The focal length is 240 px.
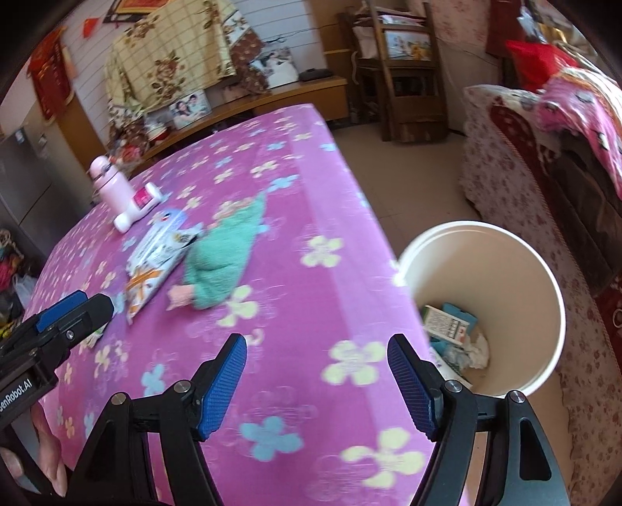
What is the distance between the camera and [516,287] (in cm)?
29.5

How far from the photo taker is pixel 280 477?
119 mm

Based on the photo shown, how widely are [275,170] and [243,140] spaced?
9.23 inches

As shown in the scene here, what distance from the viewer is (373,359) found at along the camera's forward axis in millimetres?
157

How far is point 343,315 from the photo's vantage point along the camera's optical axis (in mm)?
182

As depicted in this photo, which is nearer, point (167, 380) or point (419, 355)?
point (419, 355)

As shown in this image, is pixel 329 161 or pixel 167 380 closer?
pixel 167 380

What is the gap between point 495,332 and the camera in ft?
1.247

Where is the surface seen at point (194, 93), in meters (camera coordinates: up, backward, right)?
(1.162, -1.052, -0.757)

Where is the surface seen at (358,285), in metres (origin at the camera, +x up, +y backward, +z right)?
(-0.007, -0.195, 0.037)

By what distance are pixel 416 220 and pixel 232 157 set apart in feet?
2.225

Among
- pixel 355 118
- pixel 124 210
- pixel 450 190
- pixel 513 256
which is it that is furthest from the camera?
pixel 355 118

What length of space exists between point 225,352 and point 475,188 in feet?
3.064

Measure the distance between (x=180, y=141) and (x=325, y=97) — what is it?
929mm

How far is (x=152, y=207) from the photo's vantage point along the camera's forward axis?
388 millimetres

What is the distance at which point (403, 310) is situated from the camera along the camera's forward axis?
0.572 feet

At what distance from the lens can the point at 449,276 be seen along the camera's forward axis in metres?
0.392
